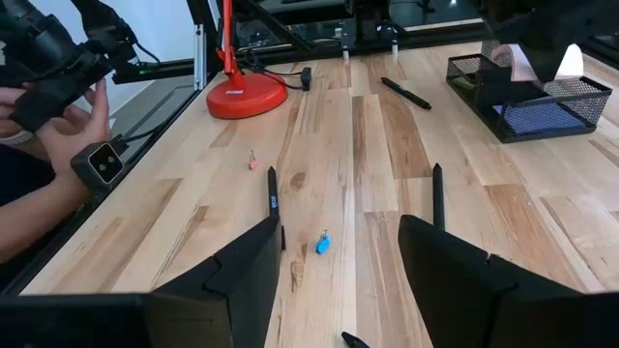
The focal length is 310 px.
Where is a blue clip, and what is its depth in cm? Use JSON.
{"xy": [323, 243], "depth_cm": 28.9}
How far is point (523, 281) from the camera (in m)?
0.062
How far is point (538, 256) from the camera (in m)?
0.254
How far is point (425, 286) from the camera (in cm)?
8.7
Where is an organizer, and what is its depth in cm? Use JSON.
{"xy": [532, 110], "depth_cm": 38.2}
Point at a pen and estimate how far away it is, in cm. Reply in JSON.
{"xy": [388, 82], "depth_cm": 55.5}
